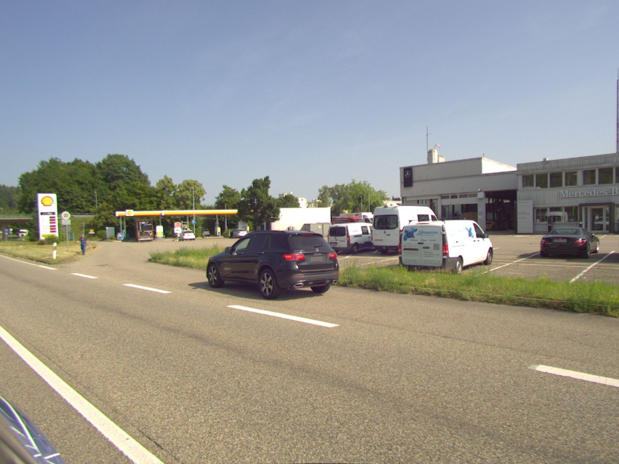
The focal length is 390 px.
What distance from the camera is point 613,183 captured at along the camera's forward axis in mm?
31134

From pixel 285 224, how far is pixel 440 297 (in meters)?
59.3

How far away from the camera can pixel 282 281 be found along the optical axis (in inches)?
352

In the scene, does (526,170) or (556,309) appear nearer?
(556,309)

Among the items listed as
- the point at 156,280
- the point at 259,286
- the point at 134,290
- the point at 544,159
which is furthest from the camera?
the point at 544,159

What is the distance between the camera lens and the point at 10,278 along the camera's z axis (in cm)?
1592

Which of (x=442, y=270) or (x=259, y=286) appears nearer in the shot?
(x=259, y=286)

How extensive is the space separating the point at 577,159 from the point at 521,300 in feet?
105

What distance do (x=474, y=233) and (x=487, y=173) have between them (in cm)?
3467

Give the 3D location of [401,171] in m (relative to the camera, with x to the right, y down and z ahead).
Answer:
(12.17, -7.73, 50.33)

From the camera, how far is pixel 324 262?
8354mm

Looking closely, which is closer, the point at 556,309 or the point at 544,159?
the point at 556,309

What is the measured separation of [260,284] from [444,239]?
619 centimetres

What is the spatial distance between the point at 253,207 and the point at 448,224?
53.1 meters

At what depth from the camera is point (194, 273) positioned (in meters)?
17.3

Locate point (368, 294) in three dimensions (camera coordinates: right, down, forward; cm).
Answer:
(162, 165, 1053)

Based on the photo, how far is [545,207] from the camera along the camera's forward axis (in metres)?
34.5

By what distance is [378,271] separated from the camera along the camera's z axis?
1103cm

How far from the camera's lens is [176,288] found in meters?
12.2

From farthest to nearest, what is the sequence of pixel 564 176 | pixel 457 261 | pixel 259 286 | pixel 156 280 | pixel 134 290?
pixel 564 176 → pixel 156 280 → pixel 457 261 → pixel 134 290 → pixel 259 286

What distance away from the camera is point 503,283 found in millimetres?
9528

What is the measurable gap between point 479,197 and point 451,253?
34901 millimetres

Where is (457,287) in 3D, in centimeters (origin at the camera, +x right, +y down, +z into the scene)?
(370, 136, 950)
